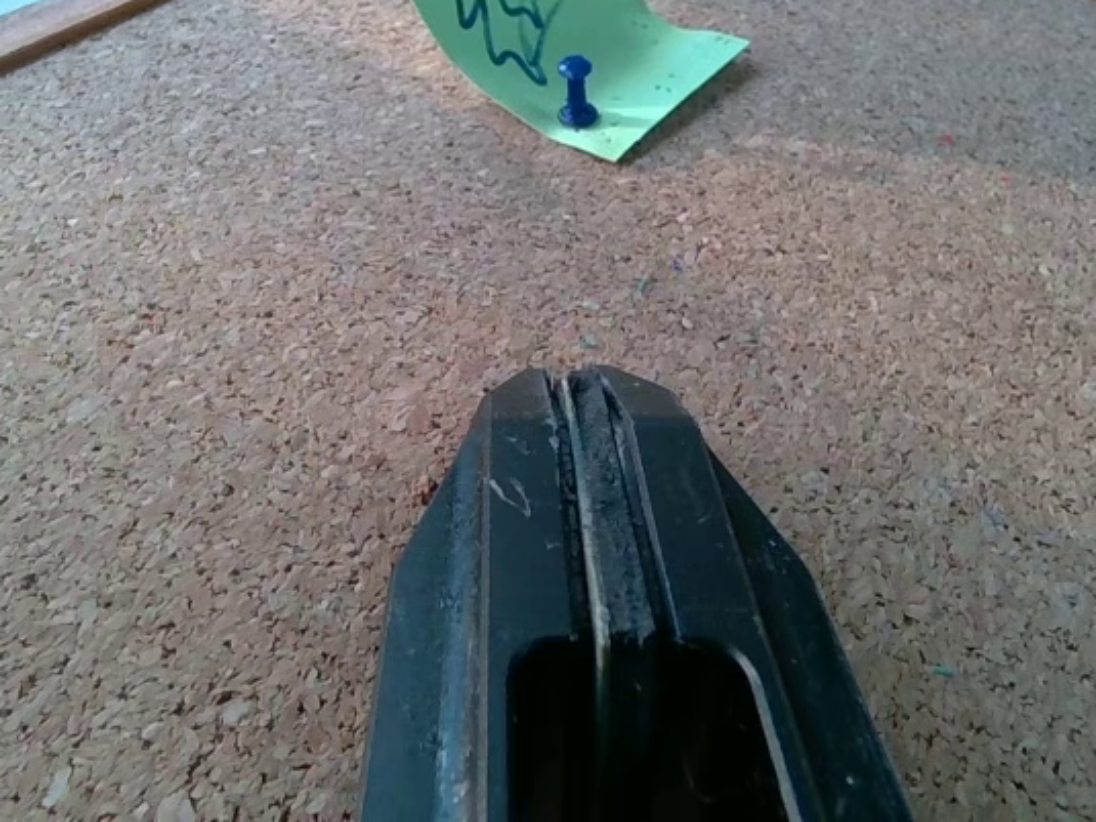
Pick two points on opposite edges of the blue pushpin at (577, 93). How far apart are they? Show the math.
Physical size ~ 1.3 cm
Edge pixels: (576, 56), (579, 127)
Size in pixels = sqrt((579 - 576)**2 + (127 - 56)**2) = 71 px
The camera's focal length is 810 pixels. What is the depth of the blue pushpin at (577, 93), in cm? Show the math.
Depth = focal length * physical size / size in pixels = 810 * 1.3 / 71 = 14.8 cm
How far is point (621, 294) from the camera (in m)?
0.13
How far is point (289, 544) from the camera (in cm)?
9.8
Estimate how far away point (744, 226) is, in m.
0.14
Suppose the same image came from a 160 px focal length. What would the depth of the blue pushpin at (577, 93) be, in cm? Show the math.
Depth = focal length * physical size / size in pixels = 160 * 1.3 / 71 = 2.9 cm
